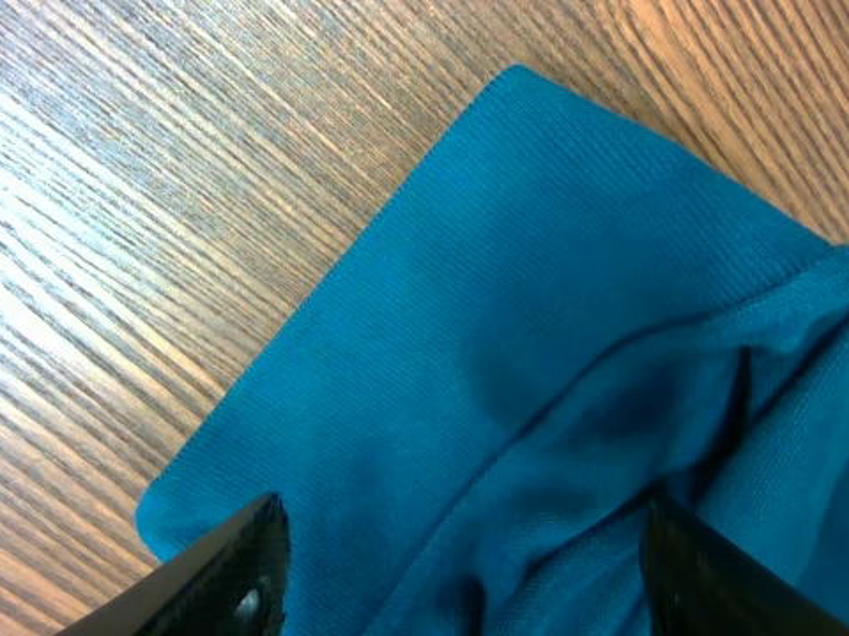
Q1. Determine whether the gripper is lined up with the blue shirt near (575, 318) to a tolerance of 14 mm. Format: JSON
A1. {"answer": false}

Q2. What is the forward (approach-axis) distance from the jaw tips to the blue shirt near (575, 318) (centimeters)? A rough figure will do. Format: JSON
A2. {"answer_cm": 6}

